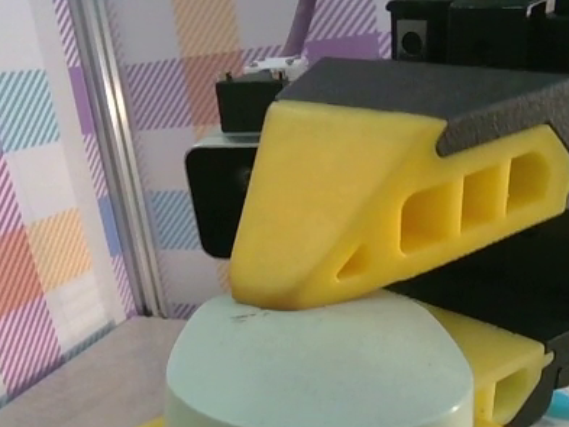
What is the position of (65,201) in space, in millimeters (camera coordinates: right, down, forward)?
(-284, -14, 757)

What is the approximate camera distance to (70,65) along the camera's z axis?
0.771 meters

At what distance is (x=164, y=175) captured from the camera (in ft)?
2.699

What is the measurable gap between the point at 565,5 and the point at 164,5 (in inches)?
25.72

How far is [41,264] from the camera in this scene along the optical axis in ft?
2.346

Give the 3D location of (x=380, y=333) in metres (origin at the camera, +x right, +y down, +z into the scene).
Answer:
(0.012, 0.015, 0.072)

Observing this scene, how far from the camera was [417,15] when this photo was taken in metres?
0.144

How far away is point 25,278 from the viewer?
27.30 inches

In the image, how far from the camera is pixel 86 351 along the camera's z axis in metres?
0.724

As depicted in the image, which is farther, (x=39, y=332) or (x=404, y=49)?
(x=39, y=332)

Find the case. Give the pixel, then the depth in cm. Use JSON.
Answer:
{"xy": [317, 400], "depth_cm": 5.9}

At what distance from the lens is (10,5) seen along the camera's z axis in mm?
688

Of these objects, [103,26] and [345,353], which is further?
[103,26]

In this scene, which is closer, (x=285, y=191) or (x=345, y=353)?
(x=345, y=353)

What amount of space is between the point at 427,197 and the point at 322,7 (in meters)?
0.625

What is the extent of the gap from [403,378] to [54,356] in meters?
0.747

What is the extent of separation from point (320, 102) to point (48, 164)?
0.706 meters

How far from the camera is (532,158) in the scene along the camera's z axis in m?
0.098
